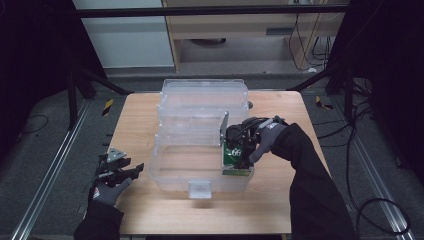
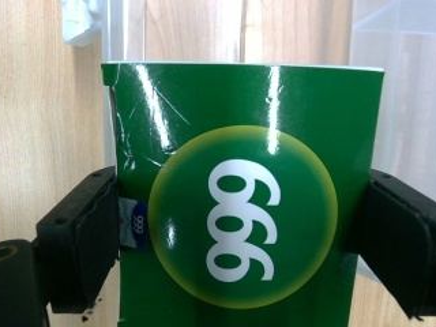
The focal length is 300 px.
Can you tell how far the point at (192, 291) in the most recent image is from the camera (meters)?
The camera is 0.088 meters from the point at (192, 291) in the most recent image.

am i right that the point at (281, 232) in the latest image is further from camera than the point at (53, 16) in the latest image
no

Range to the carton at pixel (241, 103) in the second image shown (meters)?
0.077 meters from the camera.

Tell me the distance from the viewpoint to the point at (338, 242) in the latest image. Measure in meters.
Approximately 0.087 meters.

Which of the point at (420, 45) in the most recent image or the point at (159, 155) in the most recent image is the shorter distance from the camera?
The point at (159, 155) in the most recent image sits closer.

